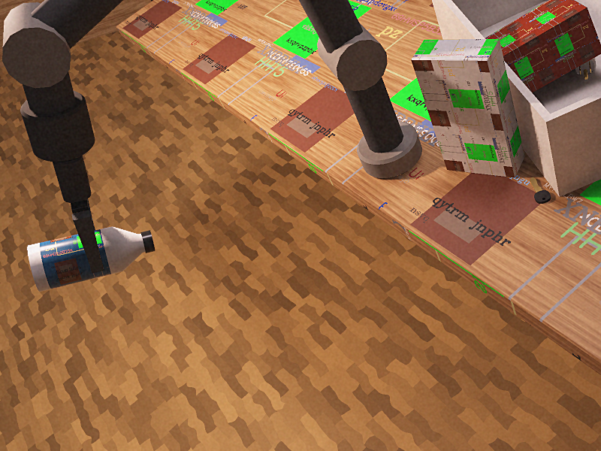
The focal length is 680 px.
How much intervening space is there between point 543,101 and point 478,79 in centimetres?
21.1

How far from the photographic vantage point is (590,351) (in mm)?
680

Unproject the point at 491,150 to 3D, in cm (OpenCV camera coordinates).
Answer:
(23.8, -9.3, 85.2)

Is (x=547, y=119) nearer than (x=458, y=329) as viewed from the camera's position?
Yes

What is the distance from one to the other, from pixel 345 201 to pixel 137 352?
2.661ft

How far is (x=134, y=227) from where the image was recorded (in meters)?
2.572

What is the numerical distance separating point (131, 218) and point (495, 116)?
2018mm

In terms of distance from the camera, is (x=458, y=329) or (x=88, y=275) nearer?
(x=88, y=275)

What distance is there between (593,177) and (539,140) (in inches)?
3.15

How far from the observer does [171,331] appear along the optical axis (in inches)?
83.88

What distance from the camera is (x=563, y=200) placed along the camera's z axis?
0.816 meters

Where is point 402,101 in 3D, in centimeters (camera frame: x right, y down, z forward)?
(15.8, -19.3, 106.3)

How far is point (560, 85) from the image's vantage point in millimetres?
946

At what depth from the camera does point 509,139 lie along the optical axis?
2.739 feet

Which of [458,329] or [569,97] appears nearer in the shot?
[569,97]

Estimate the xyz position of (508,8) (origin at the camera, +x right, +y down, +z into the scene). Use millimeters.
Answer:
(331, -344, 1085)

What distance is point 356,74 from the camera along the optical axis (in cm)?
83.9

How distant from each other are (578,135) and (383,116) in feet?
0.814

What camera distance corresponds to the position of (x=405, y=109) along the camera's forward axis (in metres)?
1.047

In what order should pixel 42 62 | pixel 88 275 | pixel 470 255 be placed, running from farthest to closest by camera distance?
pixel 88 275 > pixel 470 255 > pixel 42 62

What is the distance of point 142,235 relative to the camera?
3.051 feet

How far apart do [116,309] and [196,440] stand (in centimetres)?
65.4

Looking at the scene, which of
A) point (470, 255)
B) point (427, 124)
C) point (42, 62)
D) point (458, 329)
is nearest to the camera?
point (42, 62)
